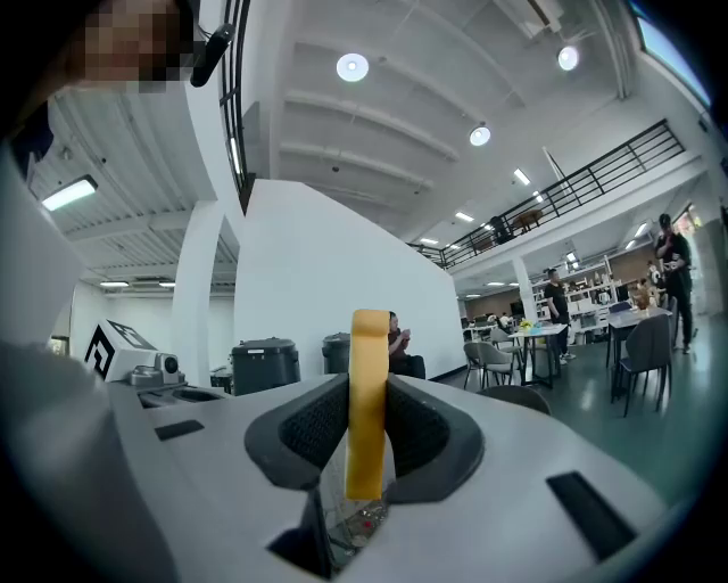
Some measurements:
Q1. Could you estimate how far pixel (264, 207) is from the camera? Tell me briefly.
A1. 2.23 meters or so.

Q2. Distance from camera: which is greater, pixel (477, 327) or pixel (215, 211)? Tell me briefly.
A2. Looks like pixel (477, 327).

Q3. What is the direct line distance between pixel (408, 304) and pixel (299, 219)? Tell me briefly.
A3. My estimate is 2.21 meters.

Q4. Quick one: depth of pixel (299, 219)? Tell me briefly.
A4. The camera is 2.40 meters from pixel (299, 219).

